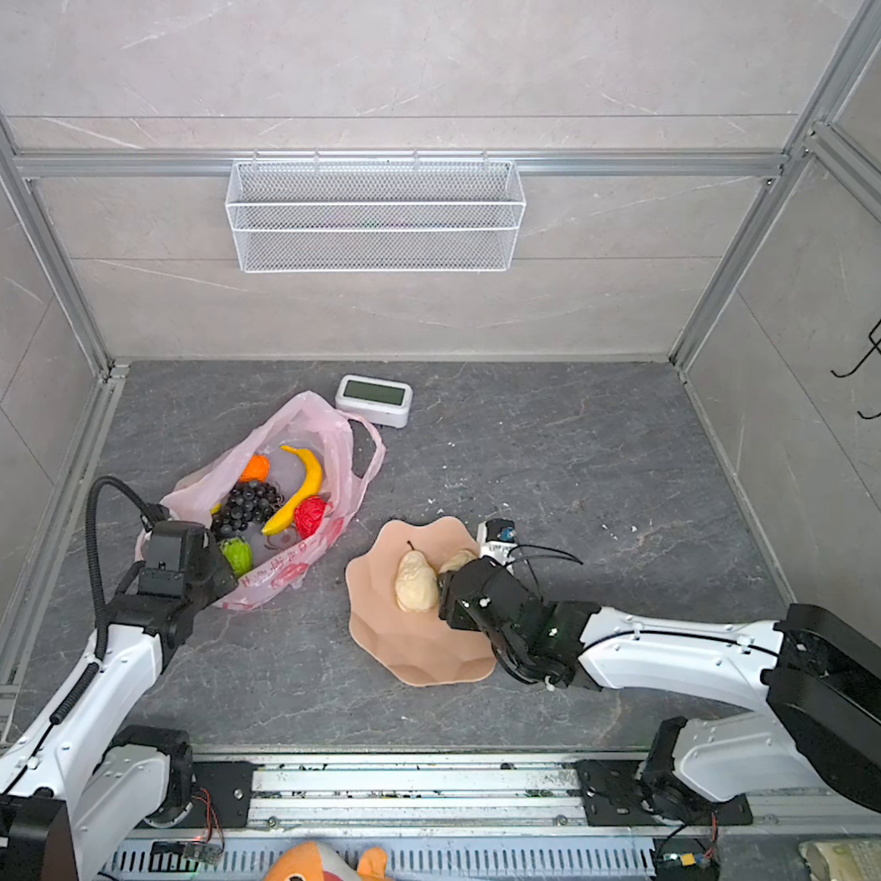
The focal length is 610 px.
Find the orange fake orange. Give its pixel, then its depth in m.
(257, 469), 1.006 m
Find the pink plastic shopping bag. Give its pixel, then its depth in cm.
(346, 453), 94.9 cm
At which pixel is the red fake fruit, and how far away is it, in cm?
(307, 513), 93.3 cm
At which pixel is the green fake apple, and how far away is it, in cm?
(239, 553), 89.5 cm
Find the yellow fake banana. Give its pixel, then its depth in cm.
(307, 491), 100.0 cm
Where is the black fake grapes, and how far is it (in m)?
(247, 504), 0.960 m
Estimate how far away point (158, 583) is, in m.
0.662
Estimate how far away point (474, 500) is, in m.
1.025
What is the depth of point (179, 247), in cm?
106.2
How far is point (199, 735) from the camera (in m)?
0.795
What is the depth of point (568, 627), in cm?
62.9
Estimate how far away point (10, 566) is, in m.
0.975
